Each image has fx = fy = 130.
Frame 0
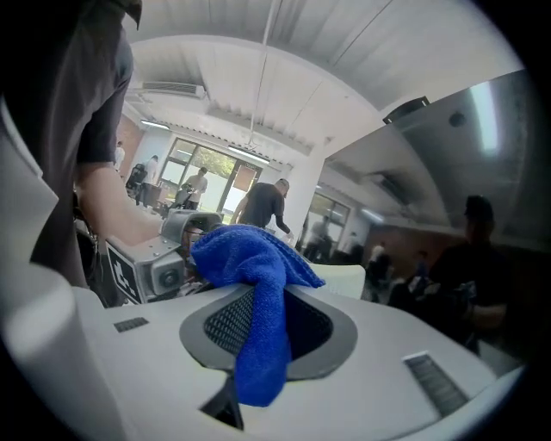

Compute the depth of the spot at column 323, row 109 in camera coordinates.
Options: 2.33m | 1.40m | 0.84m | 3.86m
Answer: 1.40m
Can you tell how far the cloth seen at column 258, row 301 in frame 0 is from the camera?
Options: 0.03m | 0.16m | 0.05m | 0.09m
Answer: 0.09m
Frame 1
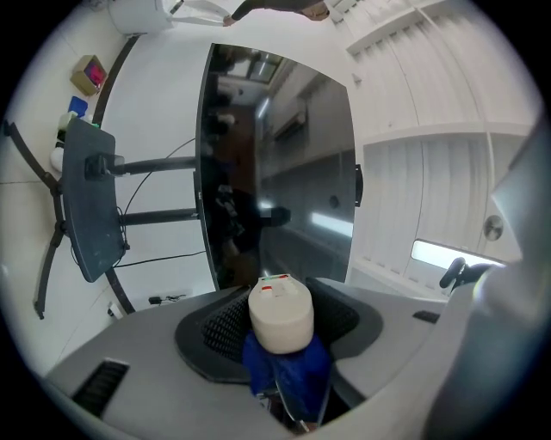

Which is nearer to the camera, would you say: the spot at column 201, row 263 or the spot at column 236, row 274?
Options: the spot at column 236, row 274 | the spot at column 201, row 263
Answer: the spot at column 236, row 274
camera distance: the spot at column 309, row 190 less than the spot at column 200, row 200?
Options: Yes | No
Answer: No
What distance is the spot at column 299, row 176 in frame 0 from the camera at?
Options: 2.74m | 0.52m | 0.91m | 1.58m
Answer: 2.74m
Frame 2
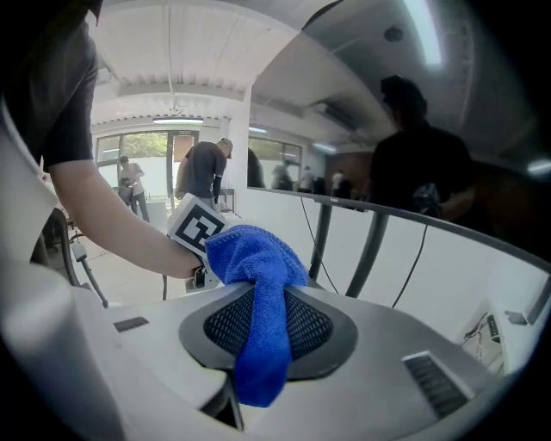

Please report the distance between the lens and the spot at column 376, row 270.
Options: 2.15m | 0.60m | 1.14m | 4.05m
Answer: 0.60m
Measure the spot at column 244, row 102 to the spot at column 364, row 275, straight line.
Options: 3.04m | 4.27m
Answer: 3.04m
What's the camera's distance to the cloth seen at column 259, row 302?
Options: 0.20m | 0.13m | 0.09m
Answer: 0.09m
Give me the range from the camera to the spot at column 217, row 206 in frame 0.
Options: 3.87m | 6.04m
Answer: 3.87m
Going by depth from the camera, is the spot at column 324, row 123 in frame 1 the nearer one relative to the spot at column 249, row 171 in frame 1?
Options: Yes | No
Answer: No
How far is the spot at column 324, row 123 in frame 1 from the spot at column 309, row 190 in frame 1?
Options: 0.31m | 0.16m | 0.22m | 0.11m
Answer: 0.31m
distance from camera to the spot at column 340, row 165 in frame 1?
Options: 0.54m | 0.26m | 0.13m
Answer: 0.54m
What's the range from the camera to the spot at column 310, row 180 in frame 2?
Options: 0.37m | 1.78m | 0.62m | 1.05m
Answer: 0.37m
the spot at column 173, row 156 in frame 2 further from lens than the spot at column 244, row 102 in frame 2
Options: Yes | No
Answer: Yes
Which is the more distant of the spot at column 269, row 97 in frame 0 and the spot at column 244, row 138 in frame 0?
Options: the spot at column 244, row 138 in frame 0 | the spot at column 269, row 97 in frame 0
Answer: the spot at column 244, row 138 in frame 0
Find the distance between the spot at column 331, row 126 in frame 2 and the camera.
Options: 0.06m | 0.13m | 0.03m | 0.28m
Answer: 0.28m
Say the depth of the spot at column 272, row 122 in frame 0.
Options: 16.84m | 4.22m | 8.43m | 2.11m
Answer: 2.11m
